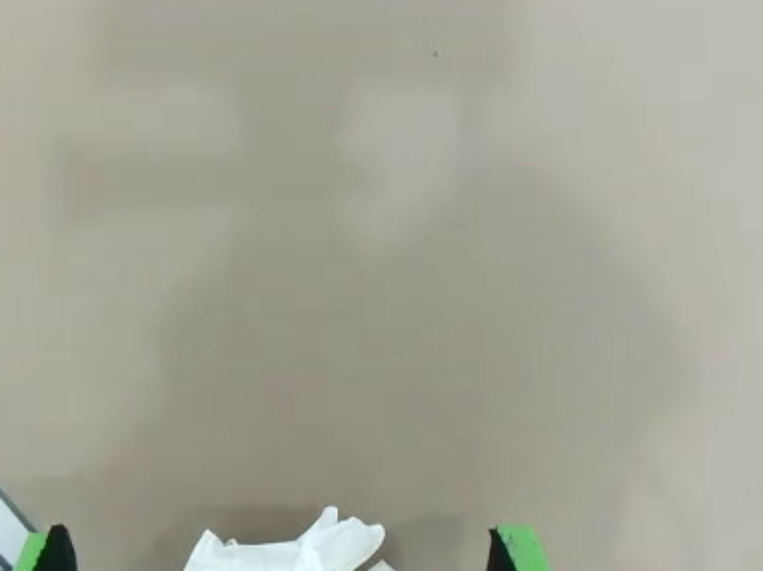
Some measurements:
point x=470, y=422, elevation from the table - 0.0 cm
